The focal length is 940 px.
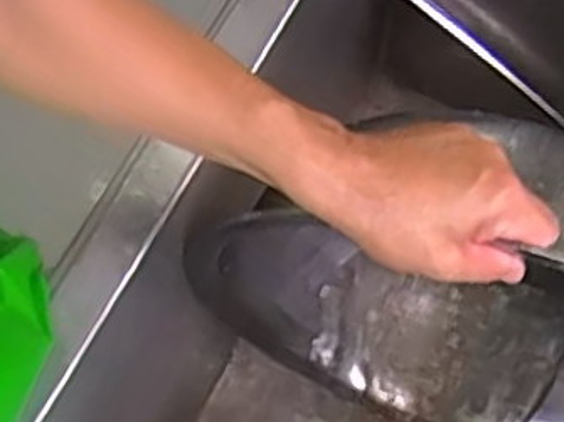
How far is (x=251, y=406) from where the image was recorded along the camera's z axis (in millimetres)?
934

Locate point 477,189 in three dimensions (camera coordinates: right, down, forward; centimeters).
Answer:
(9.8, -1.2, 48.0)

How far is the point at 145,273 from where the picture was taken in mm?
972

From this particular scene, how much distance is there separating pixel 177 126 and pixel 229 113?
0.028 meters

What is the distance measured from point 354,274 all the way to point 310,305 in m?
0.061

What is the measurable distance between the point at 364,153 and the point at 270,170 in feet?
0.160

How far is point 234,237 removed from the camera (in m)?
0.805

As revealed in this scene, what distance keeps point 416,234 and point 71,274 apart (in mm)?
237

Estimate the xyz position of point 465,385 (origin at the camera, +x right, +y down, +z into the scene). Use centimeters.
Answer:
(16.1, 15.3, 85.2)

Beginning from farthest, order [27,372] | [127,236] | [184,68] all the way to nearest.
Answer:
[127,236] > [27,372] > [184,68]

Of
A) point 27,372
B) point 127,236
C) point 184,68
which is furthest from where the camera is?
point 127,236

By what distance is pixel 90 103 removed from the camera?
0.462 metres

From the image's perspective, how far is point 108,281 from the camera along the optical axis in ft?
1.967

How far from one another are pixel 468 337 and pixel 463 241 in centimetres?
38.3

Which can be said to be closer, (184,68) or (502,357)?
(184,68)

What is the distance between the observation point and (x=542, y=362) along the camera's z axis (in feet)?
2.760

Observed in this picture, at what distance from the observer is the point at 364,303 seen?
2.837ft

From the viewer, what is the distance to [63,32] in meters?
0.446

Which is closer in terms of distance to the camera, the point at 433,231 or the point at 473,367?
the point at 433,231

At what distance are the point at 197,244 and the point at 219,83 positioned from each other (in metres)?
0.370

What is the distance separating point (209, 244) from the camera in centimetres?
81.8

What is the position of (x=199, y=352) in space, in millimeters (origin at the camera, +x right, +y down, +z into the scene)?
(-84, 141, 957)
